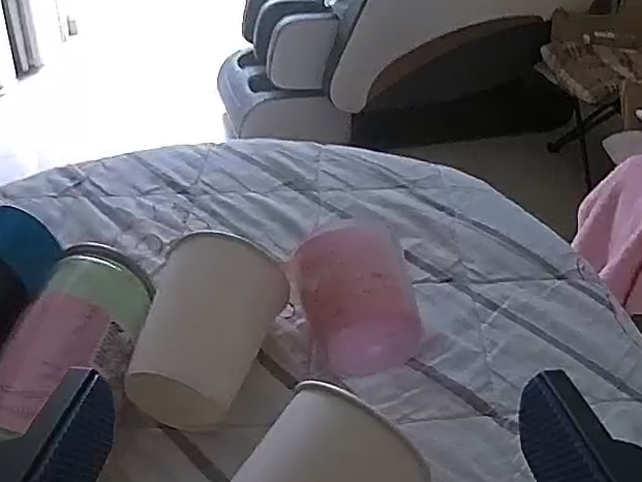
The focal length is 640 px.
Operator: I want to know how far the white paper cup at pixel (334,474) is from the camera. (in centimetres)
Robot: 21.9 cm.
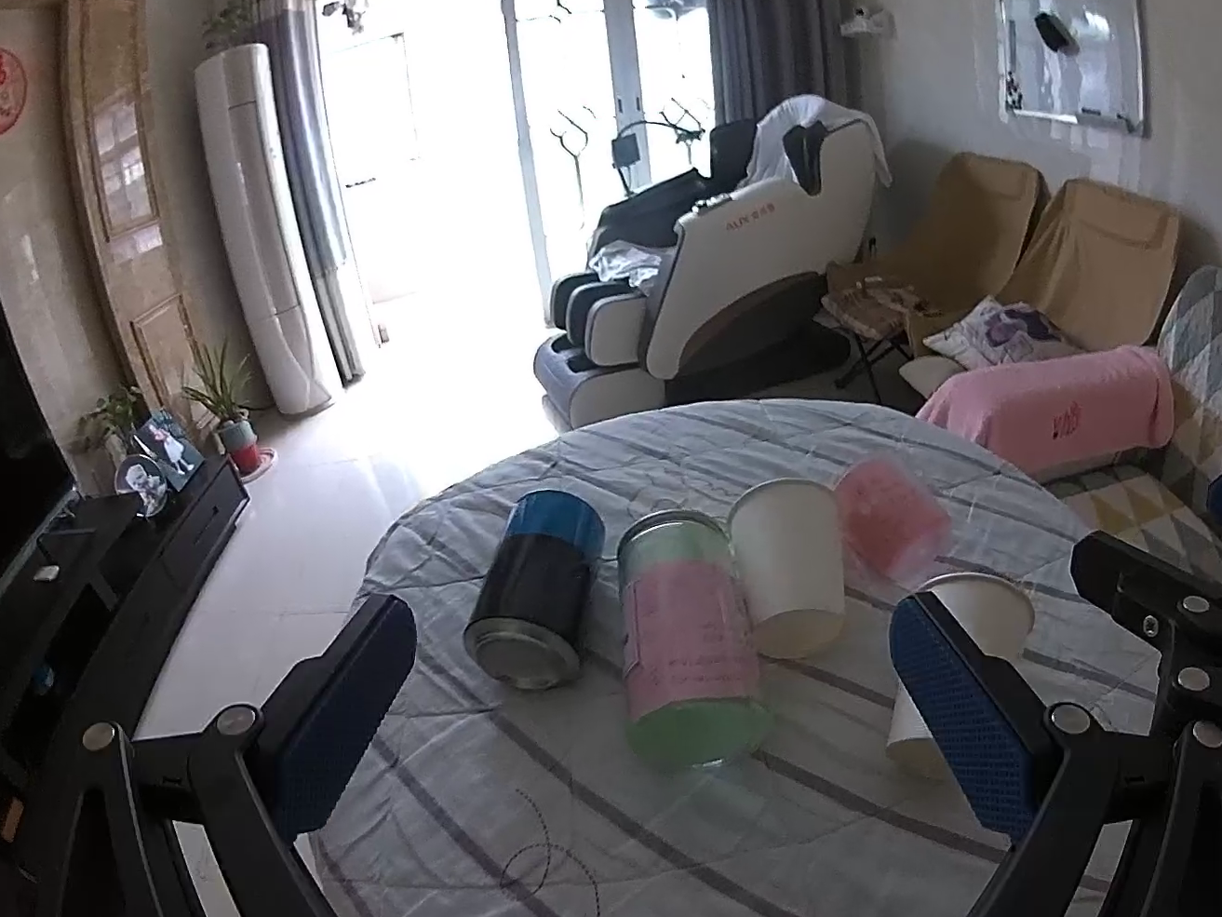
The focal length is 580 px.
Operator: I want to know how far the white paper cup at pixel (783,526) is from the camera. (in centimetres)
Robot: 31.0 cm.
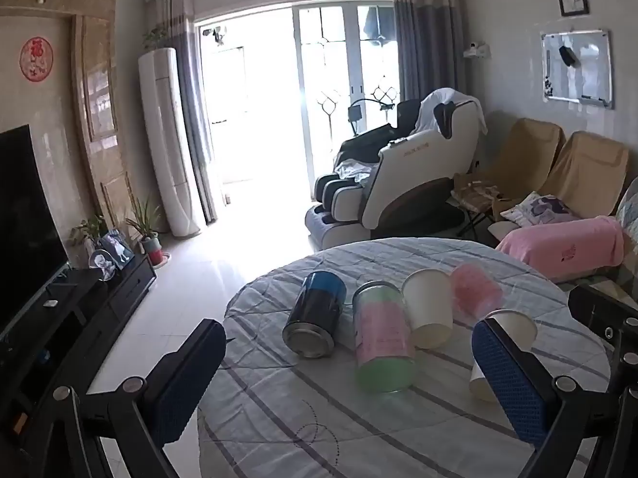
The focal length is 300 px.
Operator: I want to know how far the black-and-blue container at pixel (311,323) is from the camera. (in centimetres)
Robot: 32.4 cm.
